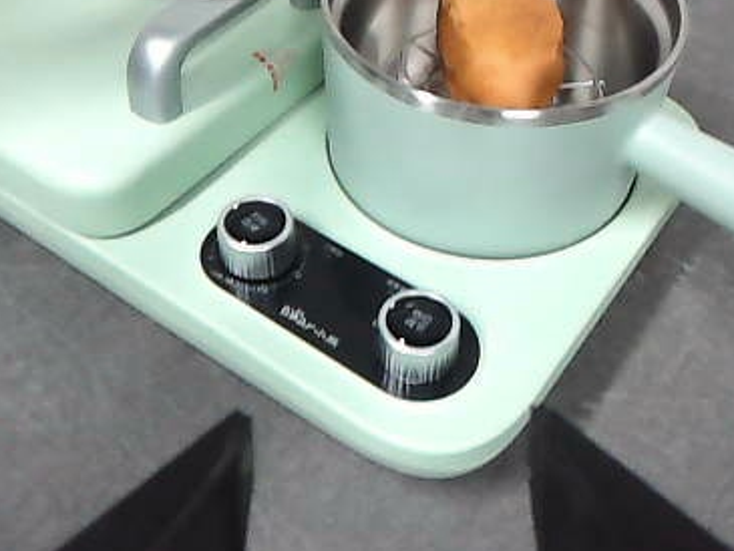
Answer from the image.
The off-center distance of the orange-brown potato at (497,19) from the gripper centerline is 4.7 cm to the right.
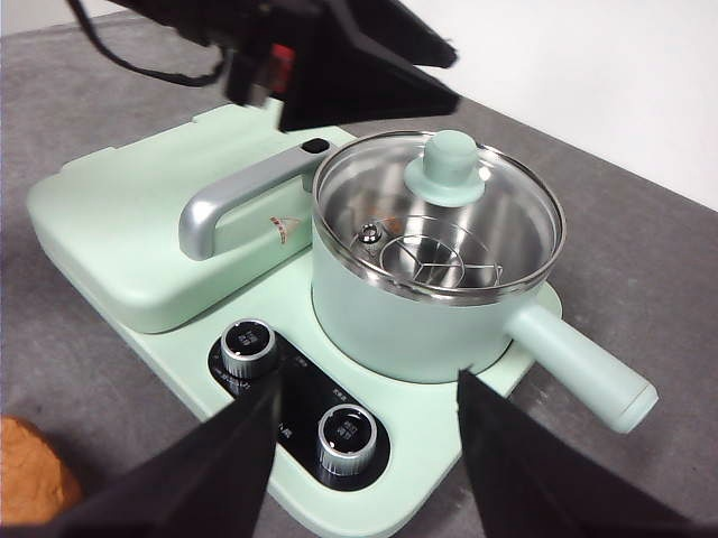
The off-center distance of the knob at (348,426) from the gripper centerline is 1.2 cm to the left.
